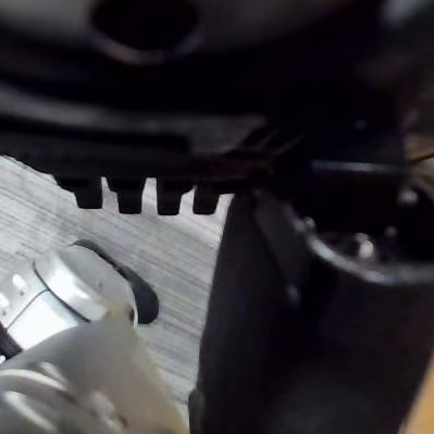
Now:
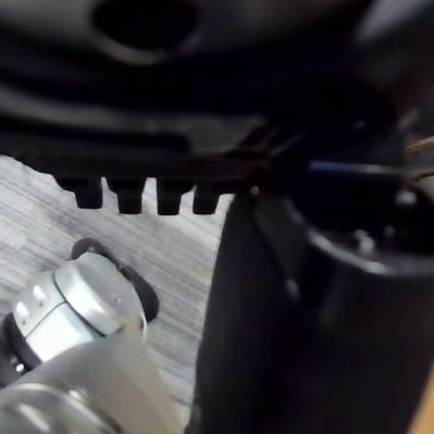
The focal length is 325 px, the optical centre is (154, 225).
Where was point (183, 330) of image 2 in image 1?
[185, 329]
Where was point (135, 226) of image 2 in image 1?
[135, 227]
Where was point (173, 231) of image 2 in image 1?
[170, 228]
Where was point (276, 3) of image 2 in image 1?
on the gripper
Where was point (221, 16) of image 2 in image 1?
on the gripper
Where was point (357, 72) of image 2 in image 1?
on the gripper
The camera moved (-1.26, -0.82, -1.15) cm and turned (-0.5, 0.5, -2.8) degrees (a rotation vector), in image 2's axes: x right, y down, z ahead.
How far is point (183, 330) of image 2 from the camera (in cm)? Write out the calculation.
Match in image 1: (185, 329)
Lens distortion: small
With the camera's turn undone = (185, 329) rotated by (0.5, -0.5, 2.8) degrees = (177, 327)
Disparity in x = 177 - 183 = -6 px, too small to triangulate
Depth by eye ~ 66.8 cm
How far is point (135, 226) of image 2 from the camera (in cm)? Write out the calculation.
Match in image 1: (135, 227)
Lens distortion: small
With the camera's turn undone = (135, 227) rotated by (0.5, -0.5, 2.8) degrees = (132, 223)
Disparity in x = 132 - 135 = -3 px, too small to triangulate
Depth by eye ~ 63.2 cm
